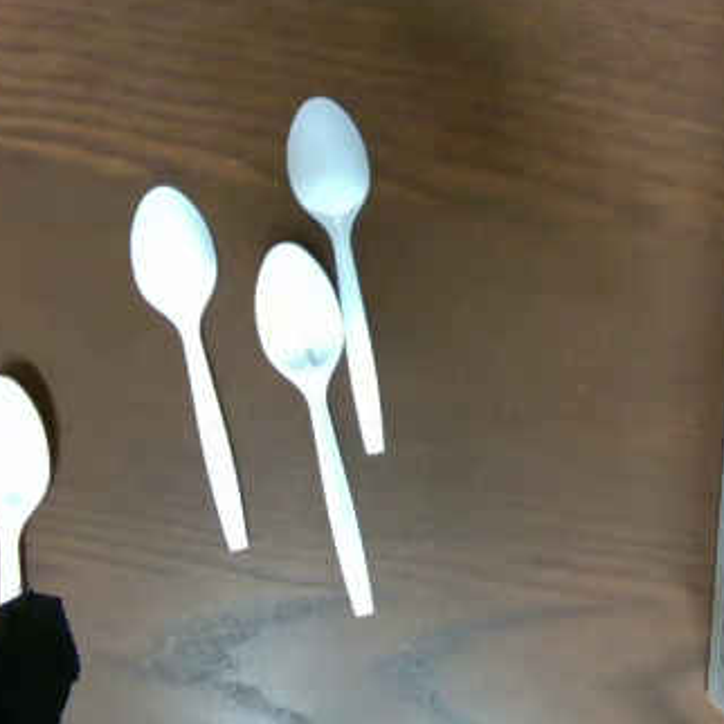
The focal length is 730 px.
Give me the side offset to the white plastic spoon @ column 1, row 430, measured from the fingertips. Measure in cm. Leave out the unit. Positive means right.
-17.8
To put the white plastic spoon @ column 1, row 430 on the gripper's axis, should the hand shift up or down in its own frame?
down
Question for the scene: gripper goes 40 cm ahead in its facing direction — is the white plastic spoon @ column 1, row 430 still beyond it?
no
